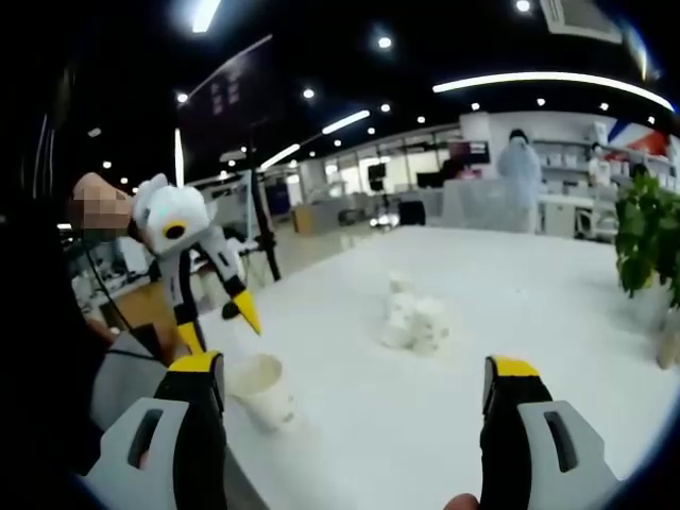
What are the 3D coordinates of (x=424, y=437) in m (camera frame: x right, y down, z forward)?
(0.085, 0.209, 0.192)

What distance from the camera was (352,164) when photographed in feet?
18.288

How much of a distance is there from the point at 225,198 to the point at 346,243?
3.567 m

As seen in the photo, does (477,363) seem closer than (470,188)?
Yes

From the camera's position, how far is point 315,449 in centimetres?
19.6

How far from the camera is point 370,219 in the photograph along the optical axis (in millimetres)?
5717

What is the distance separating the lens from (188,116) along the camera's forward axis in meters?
0.608

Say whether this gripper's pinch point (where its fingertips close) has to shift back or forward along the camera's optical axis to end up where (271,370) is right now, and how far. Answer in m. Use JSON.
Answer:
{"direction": "forward", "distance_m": 0.098}

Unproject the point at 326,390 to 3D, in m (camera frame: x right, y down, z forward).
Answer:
(-0.037, 0.197, 0.295)

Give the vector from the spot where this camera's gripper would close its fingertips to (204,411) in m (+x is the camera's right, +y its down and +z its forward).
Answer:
(-0.061, -0.003, -0.077)

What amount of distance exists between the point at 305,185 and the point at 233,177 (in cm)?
207.0

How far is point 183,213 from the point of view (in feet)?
0.552

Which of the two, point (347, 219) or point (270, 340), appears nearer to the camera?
point (270, 340)

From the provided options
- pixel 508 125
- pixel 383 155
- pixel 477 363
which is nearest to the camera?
pixel 477 363

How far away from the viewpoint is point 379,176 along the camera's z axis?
481.1cm

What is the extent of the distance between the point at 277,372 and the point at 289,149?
19.618 ft

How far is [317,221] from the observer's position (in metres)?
5.435

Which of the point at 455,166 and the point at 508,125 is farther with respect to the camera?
the point at 508,125

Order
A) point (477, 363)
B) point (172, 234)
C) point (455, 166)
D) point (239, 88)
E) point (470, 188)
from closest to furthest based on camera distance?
point (172, 234) → point (477, 363) → point (239, 88) → point (470, 188) → point (455, 166)

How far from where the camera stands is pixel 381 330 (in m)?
0.420

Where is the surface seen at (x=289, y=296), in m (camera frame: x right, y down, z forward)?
(-0.180, 0.111, 0.632)

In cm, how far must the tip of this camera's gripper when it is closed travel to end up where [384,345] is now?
27.2

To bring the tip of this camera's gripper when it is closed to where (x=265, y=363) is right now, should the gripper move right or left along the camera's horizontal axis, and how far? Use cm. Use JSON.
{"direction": "left", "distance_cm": 11.5}

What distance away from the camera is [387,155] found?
5.402 meters

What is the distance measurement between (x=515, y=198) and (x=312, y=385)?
43.88 inches

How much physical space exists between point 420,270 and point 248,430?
1.985ft

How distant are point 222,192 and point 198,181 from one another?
853 millimetres
